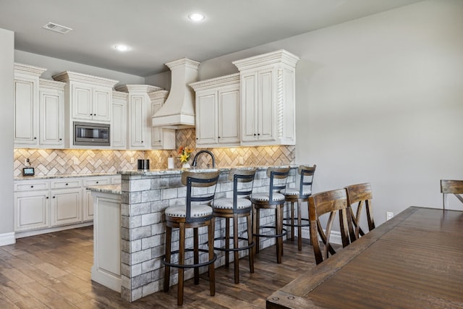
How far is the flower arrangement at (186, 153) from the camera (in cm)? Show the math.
Endpoints: (183, 146), (183, 163)
True size ≈ 23.5 cm
Apparent size = 163 - 146 = 17 px
Focal length ≈ 310 px
Distance = focal length * true size / apparent size = 310 * 23.5 / 17 = 428.5 cm
